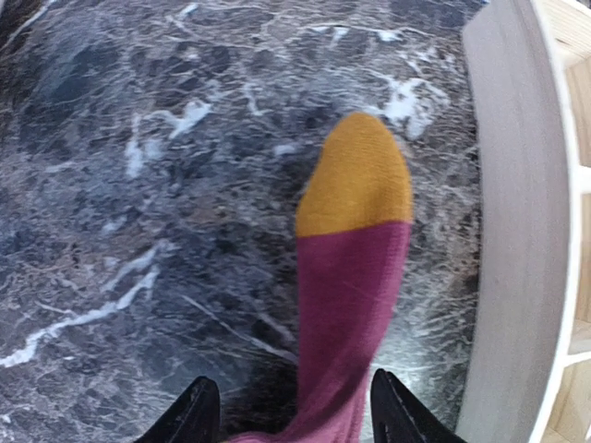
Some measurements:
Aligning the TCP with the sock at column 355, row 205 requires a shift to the right.
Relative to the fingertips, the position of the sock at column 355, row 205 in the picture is higher.
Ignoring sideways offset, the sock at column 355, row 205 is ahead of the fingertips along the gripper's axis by 2.9 cm.
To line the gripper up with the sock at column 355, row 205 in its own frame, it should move 1.9 cm right and 5.0 cm up.
